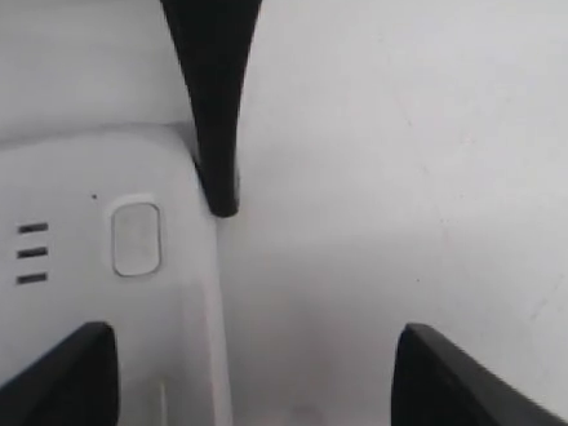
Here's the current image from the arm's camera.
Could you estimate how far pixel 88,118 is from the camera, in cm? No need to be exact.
19 centimetres
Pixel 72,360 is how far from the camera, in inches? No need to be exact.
4 inches
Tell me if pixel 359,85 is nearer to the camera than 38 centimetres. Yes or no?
yes
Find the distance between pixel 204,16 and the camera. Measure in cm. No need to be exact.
13 centimetres
